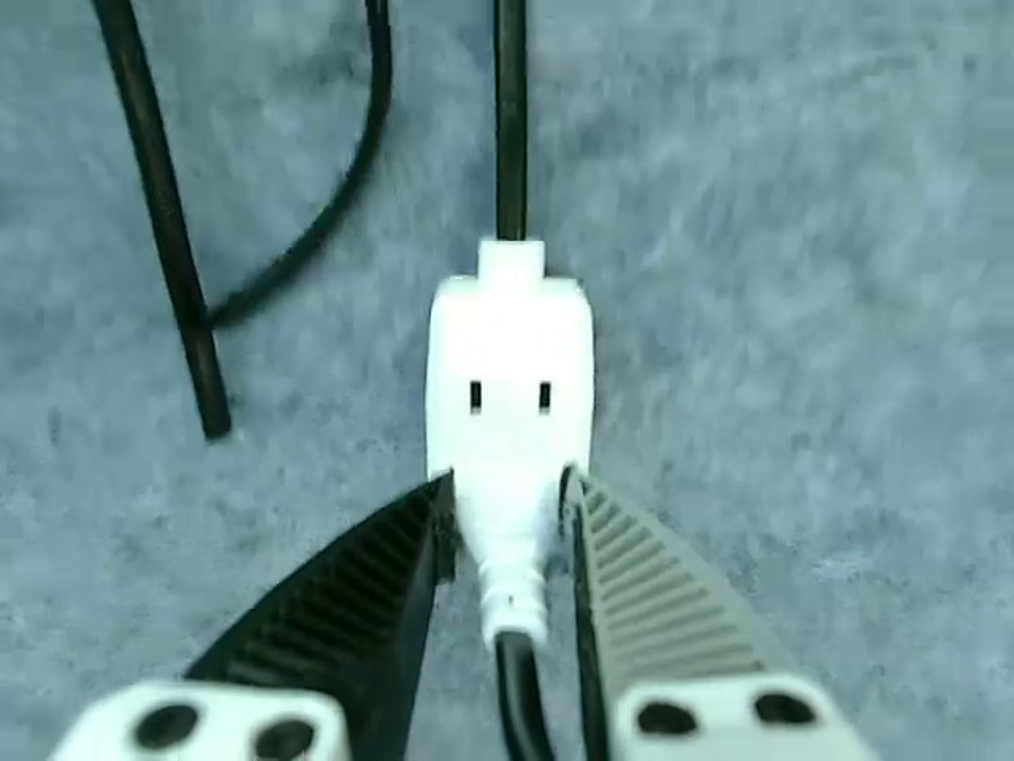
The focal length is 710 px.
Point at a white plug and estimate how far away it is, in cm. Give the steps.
Position in the image: (512, 357)
Edge pixels: (510, 241), (510, 630)
Size in pixels = 630 - 241 = 389 px
True size: about 6.4 cm
Distance = focal length * true size / size in pixels = 710 * 6.4 / 389 = 11.7 cm
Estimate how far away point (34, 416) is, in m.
0.141
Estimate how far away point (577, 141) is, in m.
0.121
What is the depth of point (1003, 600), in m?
0.157
